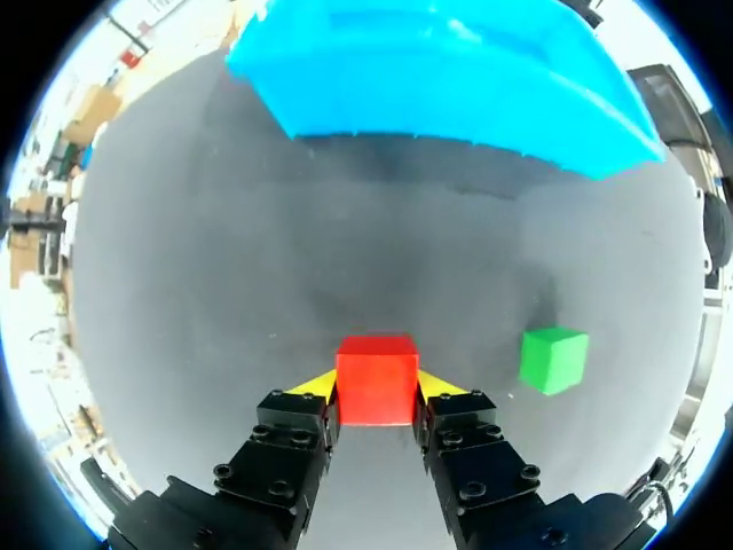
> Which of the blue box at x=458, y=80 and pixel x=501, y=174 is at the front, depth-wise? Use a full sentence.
Looking at the blue box at x=458, y=80 and pixel x=501, y=174, the camera sits closer to the blue box at x=458, y=80.
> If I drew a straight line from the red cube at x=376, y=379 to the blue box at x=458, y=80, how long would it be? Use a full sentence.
The vector from the red cube at x=376, y=379 to the blue box at x=458, y=80 has a length of 122 mm.
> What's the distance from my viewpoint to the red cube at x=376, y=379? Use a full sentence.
From the lens, the red cube at x=376, y=379 is about 87 mm away.
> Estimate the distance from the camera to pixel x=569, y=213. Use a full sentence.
In camera coordinates, pixel x=569, y=213 has a depth of 119 mm.
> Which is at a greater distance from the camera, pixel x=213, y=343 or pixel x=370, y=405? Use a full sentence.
Looking at pixel x=213, y=343 and pixel x=370, y=405, the one further back is pixel x=213, y=343.
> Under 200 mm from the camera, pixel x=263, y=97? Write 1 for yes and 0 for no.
1
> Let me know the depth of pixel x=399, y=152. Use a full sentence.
The image puts pixel x=399, y=152 at a depth of 117 mm.
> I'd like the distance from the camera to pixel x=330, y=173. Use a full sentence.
The camera depth at pixel x=330, y=173 is 117 mm.
